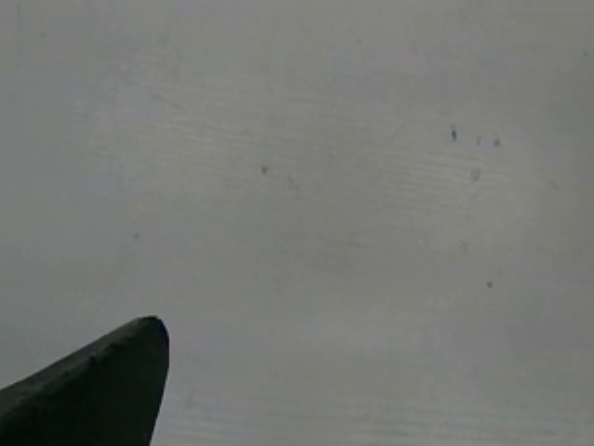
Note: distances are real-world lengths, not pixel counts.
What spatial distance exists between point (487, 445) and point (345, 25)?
17.9 cm

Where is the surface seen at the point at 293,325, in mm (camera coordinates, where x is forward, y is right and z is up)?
(301, -1, -40)

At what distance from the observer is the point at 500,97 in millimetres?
301

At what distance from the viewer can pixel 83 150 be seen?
306 millimetres

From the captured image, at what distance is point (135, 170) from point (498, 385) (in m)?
0.167

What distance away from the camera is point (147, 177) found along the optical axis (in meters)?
0.305

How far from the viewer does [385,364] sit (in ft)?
0.980

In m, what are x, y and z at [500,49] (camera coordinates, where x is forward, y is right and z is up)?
(0.302, 0.085, 0.073)

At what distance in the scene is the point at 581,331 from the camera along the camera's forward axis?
0.972 ft

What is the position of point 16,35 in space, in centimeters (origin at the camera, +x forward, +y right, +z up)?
(30.8, -10.6, 7.3)

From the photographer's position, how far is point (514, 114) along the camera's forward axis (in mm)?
300

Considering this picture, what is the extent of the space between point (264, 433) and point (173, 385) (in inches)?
1.55

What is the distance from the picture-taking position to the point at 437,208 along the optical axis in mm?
300

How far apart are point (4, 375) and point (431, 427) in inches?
6.43

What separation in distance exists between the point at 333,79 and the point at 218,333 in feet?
0.361

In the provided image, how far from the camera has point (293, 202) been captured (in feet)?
0.992

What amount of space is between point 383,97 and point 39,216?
0.140m

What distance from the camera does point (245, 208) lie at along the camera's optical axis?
30.3 centimetres
